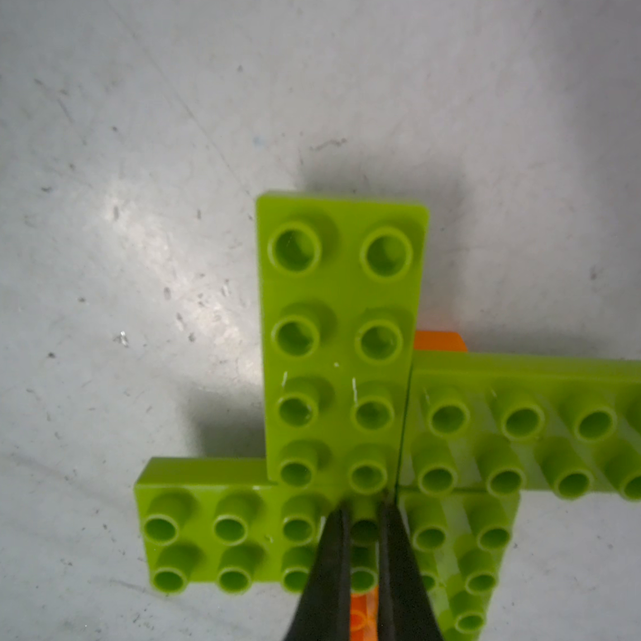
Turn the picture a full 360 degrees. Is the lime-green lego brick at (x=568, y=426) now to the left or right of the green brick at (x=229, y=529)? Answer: right
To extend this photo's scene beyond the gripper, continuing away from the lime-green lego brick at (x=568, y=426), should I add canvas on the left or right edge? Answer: left
